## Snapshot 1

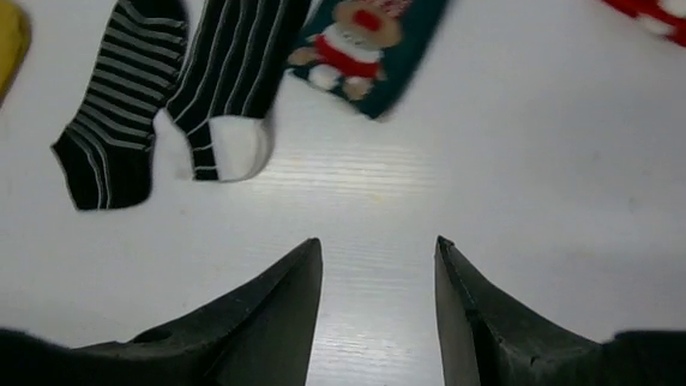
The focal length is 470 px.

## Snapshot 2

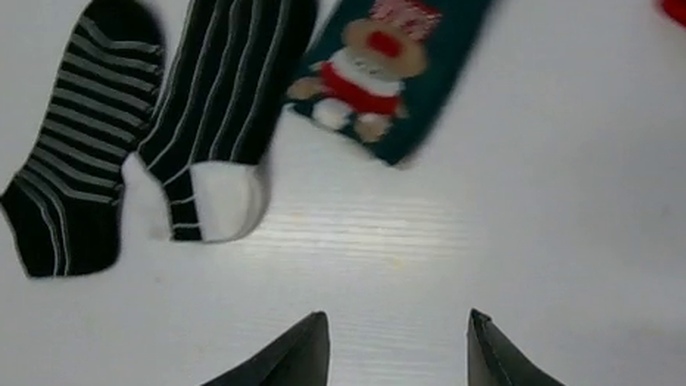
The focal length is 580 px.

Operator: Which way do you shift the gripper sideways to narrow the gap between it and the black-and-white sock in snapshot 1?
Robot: left
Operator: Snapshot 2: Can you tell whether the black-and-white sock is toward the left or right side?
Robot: left
